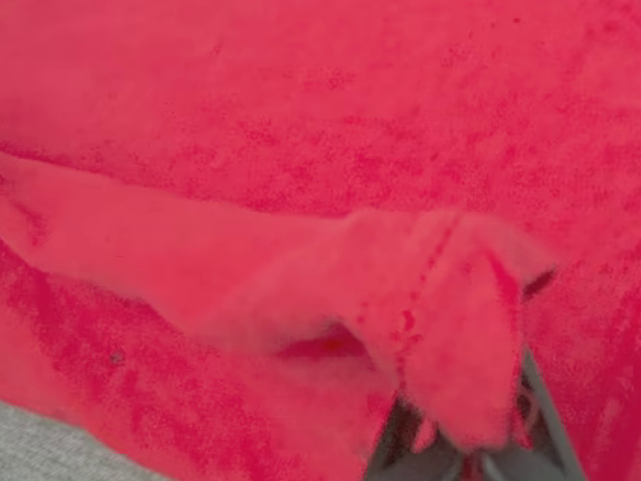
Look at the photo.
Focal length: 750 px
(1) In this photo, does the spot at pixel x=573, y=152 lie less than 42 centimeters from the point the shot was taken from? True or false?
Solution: true
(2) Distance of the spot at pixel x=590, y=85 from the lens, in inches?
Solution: The camera is 7.4 inches from the spot at pixel x=590, y=85.
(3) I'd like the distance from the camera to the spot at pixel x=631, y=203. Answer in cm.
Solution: Somewhere near 17.0 centimeters.
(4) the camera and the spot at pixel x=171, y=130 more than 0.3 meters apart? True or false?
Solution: false
